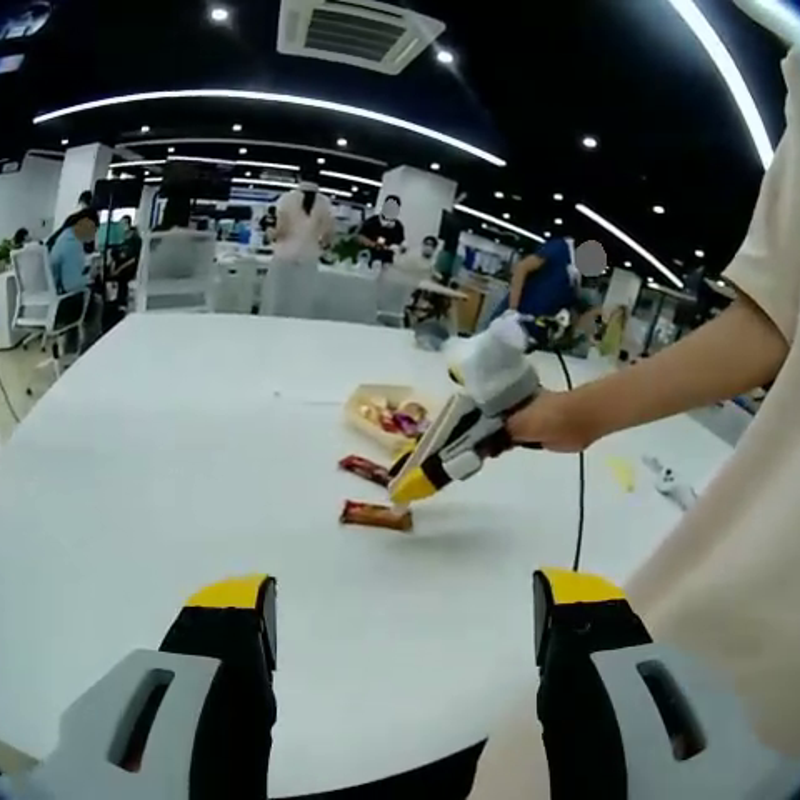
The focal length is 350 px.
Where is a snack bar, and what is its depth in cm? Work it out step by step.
Position in the image: (375, 517)
Edge pixels: (342, 511), (412, 520)
Size in pixels = √((412 - 342)² + (520 - 511)²) = 71 px
True size ≈ 8.2 cm
Depth = focal length × true size / size in pixels = 350 × 8.2 / 71 = 40.4 cm
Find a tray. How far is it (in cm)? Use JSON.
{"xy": [355, 402], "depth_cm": 61.4}
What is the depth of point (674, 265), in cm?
431.4
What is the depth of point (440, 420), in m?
0.367
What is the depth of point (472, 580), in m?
0.346
